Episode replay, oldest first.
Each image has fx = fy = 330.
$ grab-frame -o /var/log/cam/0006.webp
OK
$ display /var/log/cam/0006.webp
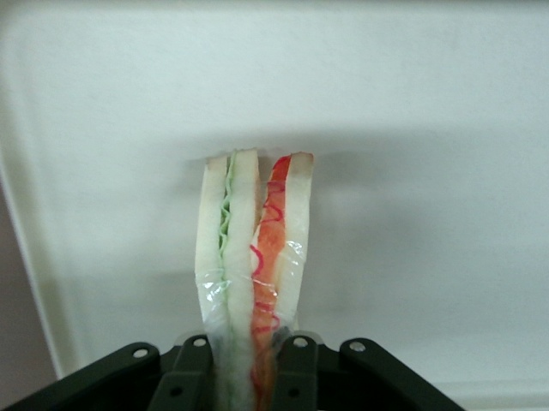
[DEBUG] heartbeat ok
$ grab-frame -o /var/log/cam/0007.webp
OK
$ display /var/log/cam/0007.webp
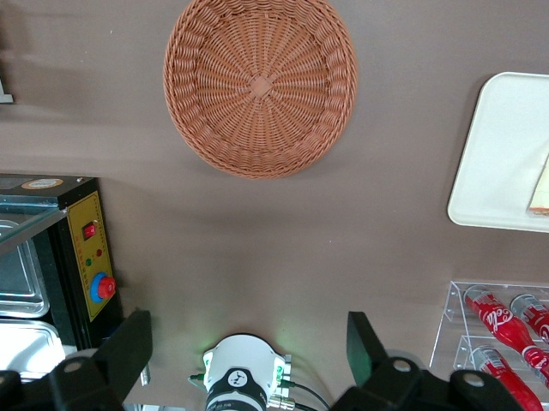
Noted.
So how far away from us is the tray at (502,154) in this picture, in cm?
57.7 centimetres
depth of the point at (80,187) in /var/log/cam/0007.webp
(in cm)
58.0 centimetres
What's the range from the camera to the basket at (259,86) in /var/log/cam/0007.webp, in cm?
54.7 centimetres
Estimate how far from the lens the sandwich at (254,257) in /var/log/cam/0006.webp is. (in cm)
13.0 centimetres
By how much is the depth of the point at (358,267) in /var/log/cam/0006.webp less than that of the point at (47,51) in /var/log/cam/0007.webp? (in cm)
34.9 centimetres
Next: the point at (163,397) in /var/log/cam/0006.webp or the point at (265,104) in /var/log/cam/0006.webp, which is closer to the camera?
the point at (163,397) in /var/log/cam/0006.webp
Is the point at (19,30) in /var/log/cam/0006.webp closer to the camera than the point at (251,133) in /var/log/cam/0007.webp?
yes
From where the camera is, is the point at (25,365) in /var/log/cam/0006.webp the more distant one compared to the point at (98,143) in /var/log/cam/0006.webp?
yes
